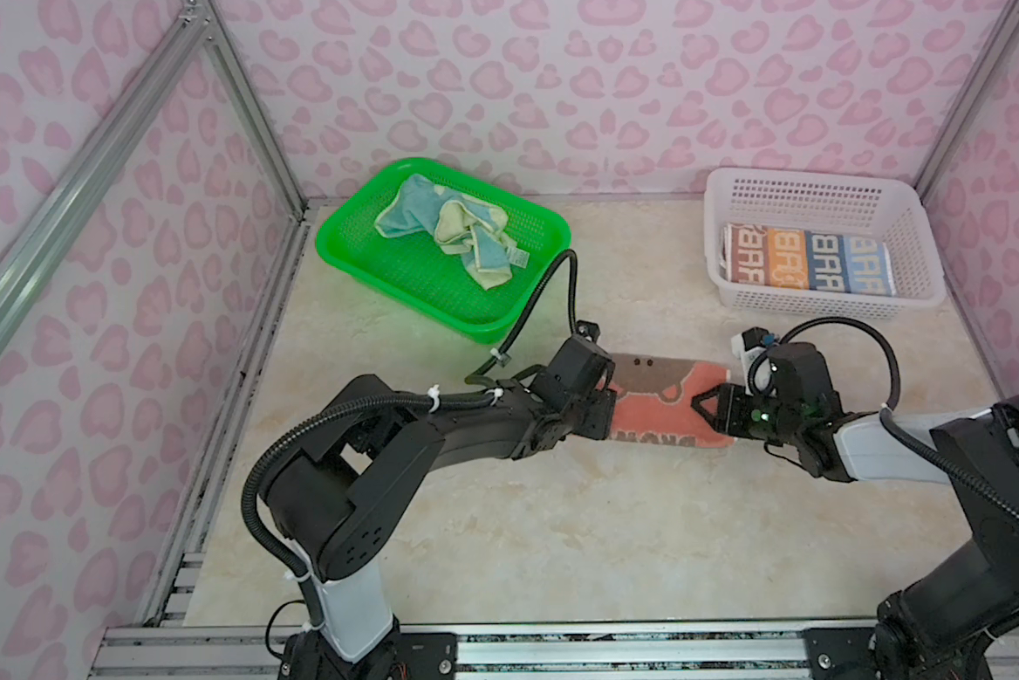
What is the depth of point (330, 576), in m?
0.466
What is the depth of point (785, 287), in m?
1.057
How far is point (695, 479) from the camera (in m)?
0.897
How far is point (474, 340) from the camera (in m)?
1.033
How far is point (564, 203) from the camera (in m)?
1.221
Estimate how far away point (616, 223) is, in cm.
120.4
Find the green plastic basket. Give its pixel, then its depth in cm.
(458, 243), 111.8 cm
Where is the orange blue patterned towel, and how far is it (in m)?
(770, 257), 1.094 m
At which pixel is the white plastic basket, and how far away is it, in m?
(824, 243), 1.101 m
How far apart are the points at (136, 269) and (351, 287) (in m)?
0.325
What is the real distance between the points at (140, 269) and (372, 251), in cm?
35.9
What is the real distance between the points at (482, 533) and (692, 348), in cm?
41.3
